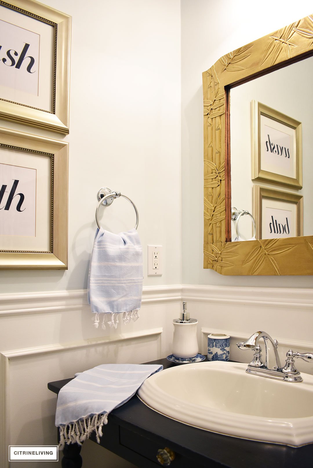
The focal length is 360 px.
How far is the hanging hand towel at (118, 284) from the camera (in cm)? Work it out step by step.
Edge pixels: (119, 233), (115, 328)
True span: about 30.4 cm
Apparent span = sqrt((119 - 115)^2 + (328 - 233)^2) = 95 px
Distance = focal length * true span / apparent span = 360 * 30.4 / 95 = 115.2 cm
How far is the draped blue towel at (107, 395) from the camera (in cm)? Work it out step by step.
Edge pixels: (133, 364), (60, 449)
True span: about 27.7 cm
Apparent span = sqrt((133 - 60)^2 + (449 - 364)^2) = 112 px
Distance = focal length * true span / apparent span = 360 * 27.7 / 112 = 89.0 cm
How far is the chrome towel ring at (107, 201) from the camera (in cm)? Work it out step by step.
Edge pixels: (95, 213), (138, 213)
True span: about 14.6 cm
Apparent span = 138 - 95 = 43 px
Distance = focal length * true span / apparent span = 360 * 14.6 / 43 = 122.2 cm
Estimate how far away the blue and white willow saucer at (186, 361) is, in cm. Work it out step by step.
Edge pixels: (166, 359), (205, 358)
True span: about 13.0 cm
Apparent span = sqrt((205 - 166)^2 + (359 - 358)^2) = 39 px
Distance = focal length * true span / apparent span = 360 * 13.0 / 39 = 120.0 cm
